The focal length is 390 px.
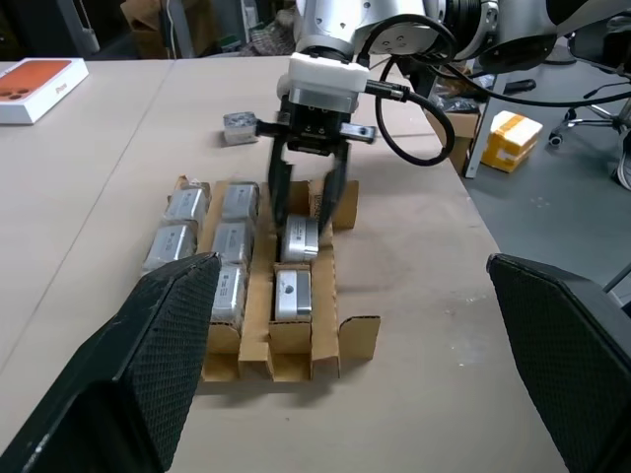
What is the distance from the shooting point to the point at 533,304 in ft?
0.268

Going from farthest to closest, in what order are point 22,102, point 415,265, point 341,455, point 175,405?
point 22,102 → point 415,265 → point 341,455 → point 175,405

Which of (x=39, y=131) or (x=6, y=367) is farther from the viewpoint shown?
(x=39, y=131)

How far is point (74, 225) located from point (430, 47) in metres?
0.363

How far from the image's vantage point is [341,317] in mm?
294

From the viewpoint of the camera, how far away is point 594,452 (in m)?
0.064

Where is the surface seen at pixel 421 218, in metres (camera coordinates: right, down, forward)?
(0.103, -0.021, 0.378)

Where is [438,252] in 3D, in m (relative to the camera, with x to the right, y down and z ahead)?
(0.109, 0.011, 0.344)

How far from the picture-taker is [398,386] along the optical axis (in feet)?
0.834

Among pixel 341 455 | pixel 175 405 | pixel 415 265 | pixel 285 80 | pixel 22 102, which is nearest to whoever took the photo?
pixel 175 405

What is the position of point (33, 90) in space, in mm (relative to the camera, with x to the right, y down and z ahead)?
(-385, -205, 521)

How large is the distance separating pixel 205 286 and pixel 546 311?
7.4cm

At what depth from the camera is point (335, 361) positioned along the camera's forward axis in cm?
23.4

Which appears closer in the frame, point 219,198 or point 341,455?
point 341,455

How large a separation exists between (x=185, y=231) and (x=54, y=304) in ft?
0.398

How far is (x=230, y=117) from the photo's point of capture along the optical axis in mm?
474

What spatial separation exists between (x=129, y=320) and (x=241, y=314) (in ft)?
0.607

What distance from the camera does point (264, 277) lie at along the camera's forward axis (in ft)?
0.894

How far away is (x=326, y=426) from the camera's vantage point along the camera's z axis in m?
0.236

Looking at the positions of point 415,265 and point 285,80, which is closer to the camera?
point 285,80

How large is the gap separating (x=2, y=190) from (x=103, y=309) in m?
0.228

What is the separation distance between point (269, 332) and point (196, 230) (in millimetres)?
110

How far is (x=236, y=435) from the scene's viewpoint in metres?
0.232
